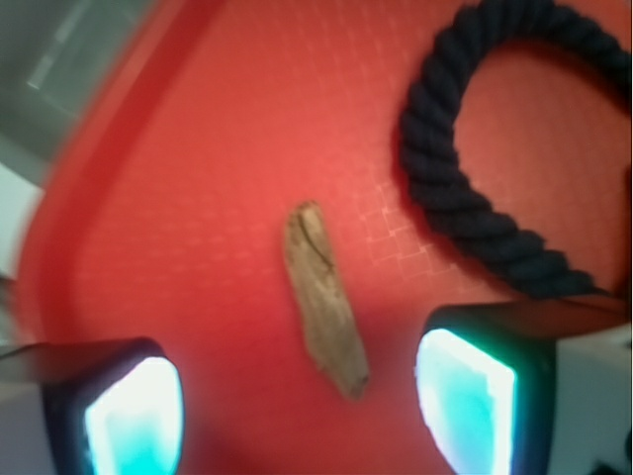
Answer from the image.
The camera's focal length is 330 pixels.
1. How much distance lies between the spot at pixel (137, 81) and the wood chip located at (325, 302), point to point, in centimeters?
roughly 10.6 cm
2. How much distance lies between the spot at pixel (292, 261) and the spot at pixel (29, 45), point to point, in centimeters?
roughly 17.2 cm
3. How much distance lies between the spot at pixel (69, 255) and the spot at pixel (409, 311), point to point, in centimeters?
roughly 12.7 cm
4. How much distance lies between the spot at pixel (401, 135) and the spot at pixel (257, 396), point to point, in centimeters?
roughly 10.3 cm
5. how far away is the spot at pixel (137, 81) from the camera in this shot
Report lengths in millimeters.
I'd estimate 118 mm.
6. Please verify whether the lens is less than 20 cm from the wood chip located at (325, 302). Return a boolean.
true
